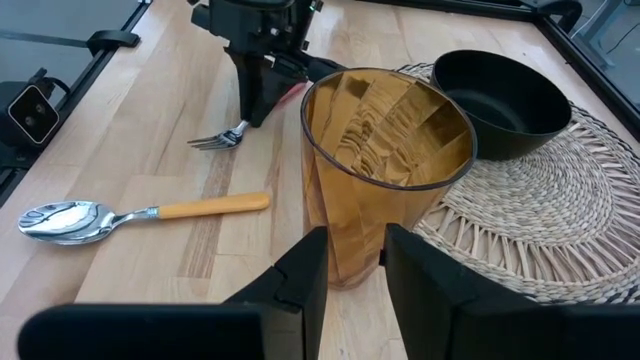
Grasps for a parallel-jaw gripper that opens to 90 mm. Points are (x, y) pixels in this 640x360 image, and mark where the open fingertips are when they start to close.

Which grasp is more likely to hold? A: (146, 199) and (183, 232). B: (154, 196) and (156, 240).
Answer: B

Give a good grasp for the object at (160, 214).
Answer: [[161, 201], [162, 232]]

